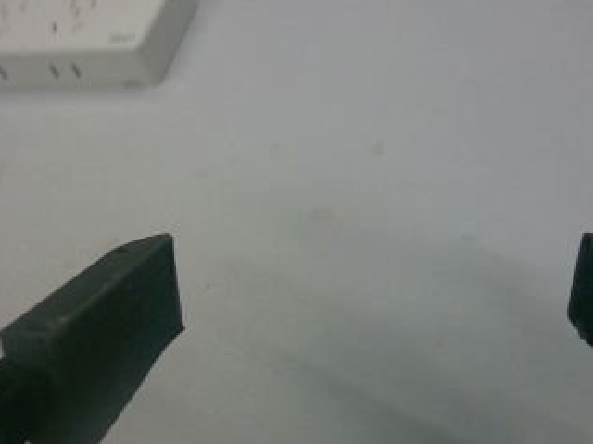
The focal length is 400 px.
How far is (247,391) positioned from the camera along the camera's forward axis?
0.130m

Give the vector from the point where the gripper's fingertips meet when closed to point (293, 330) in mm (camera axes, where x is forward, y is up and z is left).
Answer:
(28, -31, 20)

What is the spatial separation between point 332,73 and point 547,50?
113 mm

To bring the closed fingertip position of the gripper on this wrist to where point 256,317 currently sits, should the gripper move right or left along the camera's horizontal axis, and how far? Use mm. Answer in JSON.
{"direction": "left", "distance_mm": 33}

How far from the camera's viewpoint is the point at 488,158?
6.49 inches

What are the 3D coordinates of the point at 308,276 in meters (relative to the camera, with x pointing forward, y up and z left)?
(0.149, -0.020, -0.005)

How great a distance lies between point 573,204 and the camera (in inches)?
5.71

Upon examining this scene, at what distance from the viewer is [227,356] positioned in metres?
0.138

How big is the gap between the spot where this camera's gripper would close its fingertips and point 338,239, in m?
0.045

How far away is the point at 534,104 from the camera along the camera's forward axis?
177mm

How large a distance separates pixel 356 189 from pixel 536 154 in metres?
0.078

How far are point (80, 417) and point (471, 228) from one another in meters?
0.132

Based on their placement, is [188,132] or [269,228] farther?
[188,132]

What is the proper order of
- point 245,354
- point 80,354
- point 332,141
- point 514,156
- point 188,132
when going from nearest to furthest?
point 80,354, point 245,354, point 514,156, point 332,141, point 188,132

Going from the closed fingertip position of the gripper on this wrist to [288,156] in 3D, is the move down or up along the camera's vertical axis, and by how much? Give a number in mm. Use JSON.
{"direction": "up", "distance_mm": 37}

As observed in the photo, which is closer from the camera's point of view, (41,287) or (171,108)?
(41,287)

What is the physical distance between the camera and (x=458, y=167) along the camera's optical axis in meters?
0.165

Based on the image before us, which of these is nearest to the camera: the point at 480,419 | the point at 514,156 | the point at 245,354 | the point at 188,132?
the point at 480,419

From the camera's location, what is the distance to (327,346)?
133mm

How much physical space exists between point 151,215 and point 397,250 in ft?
0.348

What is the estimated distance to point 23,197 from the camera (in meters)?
0.202

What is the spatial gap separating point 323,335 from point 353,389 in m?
0.020

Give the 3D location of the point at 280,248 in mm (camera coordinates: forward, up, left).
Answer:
(158, -10, 6)

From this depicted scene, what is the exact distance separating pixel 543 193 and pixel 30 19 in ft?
0.967

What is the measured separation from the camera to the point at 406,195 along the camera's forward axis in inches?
6.36

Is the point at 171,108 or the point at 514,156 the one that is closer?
the point at 514,156

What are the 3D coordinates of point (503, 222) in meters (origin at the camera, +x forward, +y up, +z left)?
(0.146, 0.000, -0.079)
